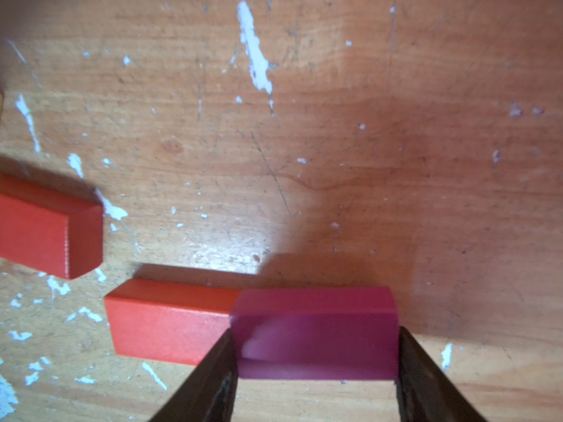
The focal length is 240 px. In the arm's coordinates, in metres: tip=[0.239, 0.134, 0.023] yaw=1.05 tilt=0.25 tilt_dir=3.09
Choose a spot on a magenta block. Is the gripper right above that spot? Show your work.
Magenta block: pixel (303, 333)
Where the gripper would land: (318, 341)
Offset right in the image ≈ -0.004 m
Offset up in the image ≈ 0.011 m
Image right, in the arm's axes = (cos(yaw), sin(yaw)) = (cos(1.05), sin(1.05)) = (0.498, 0.867)
Image up, in the arm's axes = (-sin(yaw), cos(yaw)) = (-0.867, 0.498)
Move = offset right · image right + offset up · image up = -0.004 · (0.498, 0.867) + 0.011 · (-0.867, 0.498) = (-0.012, 0.002) m
Goal = tip + move = (0.239, 0.134) + (-0.012, 0.002) = (0.227, 0.136) m
Length of the move = √((-0.012)² + 0.002²) = 0.012 m
Lined up (within 0.02 m)? 0.012 < 0.02, so yes
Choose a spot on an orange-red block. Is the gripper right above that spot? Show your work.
Orange-red block: pixel (43, 226)
Where the gripper would land: (318, 341)
Offset right in the image ≈ -0.108 m
Offset up in the image ≈ 0.042 m
Image right, in the arm's axes = (cos(yaw), sin(yaw)) = (cos(1.05), sin(1.05)) = (0.498, 0.867)
Image up, in the arm's axes = (-sin(yaw), cos(yaw)) = (-0.867, 0.498)
Move = offset right · image right + offset up · image up = -0.108 · (0.498, 0.867) + 0.042 · (-0.867, 0.498) = (-0.090, -0.073) m
Goal = tip + move = (0.239, 0.134) + (-0.090, -0.073) = (0.149, 0.061) m
Length of the move = √((-0.090)² + (-0.073)²) = 0.116 m
Lined up (within 0.02 m)? 0.116 ≥ 0.02, so no
